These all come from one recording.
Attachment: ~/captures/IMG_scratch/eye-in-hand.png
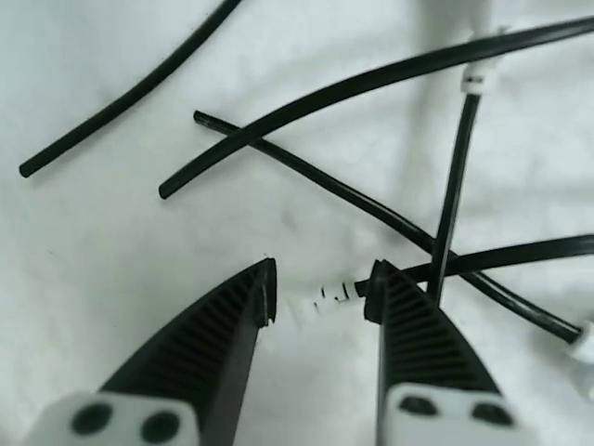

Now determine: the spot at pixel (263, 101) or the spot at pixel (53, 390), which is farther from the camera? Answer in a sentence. The spot at pixel (53, 390) sits farther back.
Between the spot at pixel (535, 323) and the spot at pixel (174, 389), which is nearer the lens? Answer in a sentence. The closer one is the spot at pixel (174, 389).
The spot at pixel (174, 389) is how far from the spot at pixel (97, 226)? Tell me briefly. Around 10.4 centimeters.
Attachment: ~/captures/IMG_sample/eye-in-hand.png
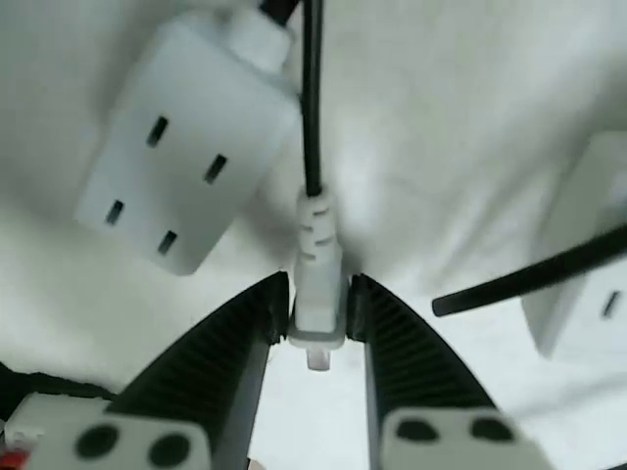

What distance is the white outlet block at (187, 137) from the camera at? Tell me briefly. Depth: 9.0 centimeters.
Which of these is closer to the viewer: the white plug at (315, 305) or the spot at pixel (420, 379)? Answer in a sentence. The spot at pixel (420, 379) is in front.
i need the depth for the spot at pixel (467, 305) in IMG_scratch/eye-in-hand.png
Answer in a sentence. The depth is 14.4 centimeters.
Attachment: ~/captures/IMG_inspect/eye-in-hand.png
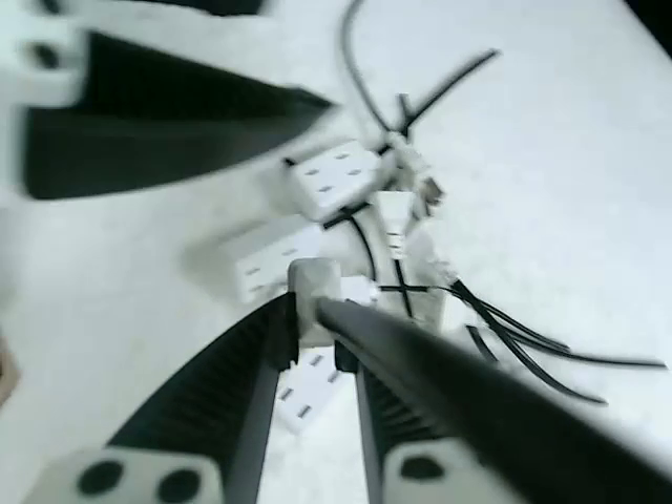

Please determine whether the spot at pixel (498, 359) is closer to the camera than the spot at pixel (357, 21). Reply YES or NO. YES.
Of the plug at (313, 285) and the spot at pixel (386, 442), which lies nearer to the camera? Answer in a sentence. It looks like the spot at pixel (386, 442) is nearer.
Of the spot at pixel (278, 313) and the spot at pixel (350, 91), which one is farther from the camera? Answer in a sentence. The spot at pixel (350, 91) is the more distant one.
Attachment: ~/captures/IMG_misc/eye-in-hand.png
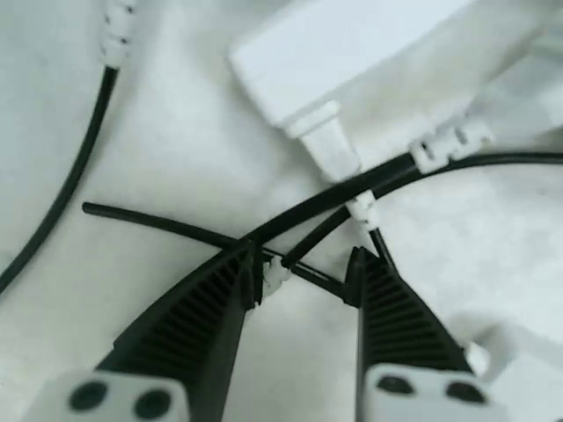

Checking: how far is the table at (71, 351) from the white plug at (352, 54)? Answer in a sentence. It comes to 16.4 centimeters.
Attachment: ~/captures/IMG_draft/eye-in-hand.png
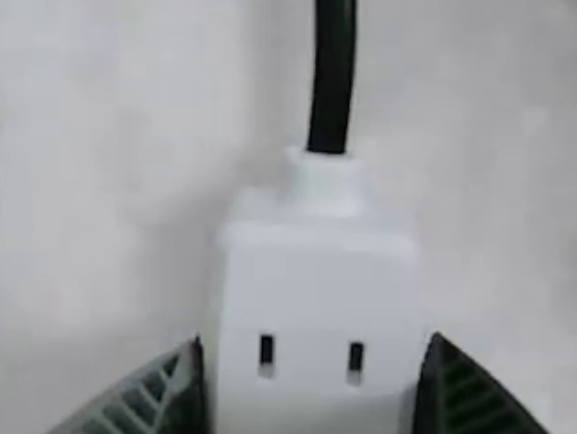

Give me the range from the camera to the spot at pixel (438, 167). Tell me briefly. Estimated at 11.8 centimeters.
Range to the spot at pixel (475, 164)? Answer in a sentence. It's 11.8 centimeters away.
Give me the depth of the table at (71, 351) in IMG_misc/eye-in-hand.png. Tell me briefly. Estimated at 17.0 centimeters.
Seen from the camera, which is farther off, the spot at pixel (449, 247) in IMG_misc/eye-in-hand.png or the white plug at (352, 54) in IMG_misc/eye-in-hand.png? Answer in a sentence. That would be the spot at pixel (449, 247) in IMG_misc/eye-in-hand.png.
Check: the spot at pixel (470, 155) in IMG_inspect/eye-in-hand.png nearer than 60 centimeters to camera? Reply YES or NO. YES.
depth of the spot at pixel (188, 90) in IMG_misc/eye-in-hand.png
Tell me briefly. Estimated at 11.9 centimeters.
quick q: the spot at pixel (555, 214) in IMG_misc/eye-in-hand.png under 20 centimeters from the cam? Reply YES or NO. YES.
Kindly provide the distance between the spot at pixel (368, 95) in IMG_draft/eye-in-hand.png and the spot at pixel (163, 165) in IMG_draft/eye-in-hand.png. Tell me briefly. Roughly 3.0 centimeters in a straight line.
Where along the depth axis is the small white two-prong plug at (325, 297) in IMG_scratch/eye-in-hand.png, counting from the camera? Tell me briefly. About 15.5 centimeters.
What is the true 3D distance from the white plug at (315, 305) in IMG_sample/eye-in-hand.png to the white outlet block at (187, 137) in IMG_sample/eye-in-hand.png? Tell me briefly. roughly 5.4 centimeters
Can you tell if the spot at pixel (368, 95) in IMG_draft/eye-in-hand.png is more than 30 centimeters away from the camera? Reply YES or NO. NO.
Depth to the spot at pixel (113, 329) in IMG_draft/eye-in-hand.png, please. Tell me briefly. 12.7 centimeters.
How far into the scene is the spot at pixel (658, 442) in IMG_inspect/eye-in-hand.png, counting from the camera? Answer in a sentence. It's 27.9 centimeters away.
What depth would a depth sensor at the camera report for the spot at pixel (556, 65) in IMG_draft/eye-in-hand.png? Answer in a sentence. The depth is 11.2 centimeters.
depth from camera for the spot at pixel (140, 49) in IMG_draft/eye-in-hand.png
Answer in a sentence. I'd say 10.8 centimeters.
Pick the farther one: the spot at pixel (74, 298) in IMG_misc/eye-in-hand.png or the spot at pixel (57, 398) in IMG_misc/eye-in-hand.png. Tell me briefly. Farther: the spot at pixel (74, 298) in IMG_misc/eye-in-hand.png
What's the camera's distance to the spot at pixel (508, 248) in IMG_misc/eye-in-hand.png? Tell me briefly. Roughly 12.1 centimeters.
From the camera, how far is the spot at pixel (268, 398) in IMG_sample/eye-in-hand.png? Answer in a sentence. It's about 17.1 centimeters away.
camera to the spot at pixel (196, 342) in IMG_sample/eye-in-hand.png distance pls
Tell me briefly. Roughly 10.1 centimeters.
